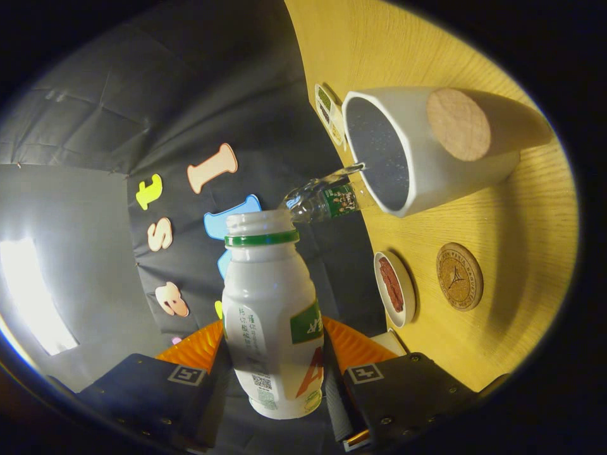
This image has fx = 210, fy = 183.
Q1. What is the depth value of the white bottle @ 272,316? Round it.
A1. 8cm

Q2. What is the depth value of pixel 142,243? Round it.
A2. 94cm

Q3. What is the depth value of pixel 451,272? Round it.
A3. 16cm

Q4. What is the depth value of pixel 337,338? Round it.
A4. 10cm

